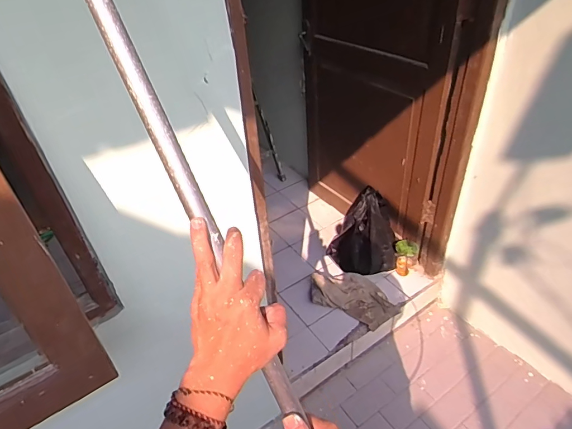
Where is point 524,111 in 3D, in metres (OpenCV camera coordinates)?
(0.723, -0.312, 1.192)

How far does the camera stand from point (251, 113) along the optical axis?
77.8 centimetres

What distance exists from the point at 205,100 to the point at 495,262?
132.6 cm

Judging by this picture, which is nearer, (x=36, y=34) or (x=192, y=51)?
(x=36, y=34)

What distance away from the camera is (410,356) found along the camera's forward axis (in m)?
1.647

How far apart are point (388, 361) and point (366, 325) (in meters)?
0.201

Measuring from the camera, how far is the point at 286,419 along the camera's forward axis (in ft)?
1.394

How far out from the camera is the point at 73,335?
57.9 centimetres

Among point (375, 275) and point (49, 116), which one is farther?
point (375, 275)

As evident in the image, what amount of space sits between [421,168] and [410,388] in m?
0.860

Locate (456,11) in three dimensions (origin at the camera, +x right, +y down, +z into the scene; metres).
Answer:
(0.495, -0.589, 1.142)

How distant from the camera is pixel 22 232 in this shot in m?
0.498

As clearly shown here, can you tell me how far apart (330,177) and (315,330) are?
32.91 inches

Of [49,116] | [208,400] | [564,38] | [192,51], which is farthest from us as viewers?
[564,38]

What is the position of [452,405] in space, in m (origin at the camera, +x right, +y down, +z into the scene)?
(0.627, 0.719, 1.480)

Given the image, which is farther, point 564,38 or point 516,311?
point 516,311

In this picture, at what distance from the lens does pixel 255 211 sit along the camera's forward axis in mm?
898

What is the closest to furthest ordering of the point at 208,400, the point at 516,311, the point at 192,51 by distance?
the point at 208,400, the point at 192,51, the point at 516,311

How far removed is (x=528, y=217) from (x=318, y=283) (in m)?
0.810

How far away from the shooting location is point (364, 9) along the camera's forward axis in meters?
1.438

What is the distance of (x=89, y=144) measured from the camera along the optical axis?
62.2 cm

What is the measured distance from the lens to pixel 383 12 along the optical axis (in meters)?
1.376

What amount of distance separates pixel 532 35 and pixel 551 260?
2.432 ft
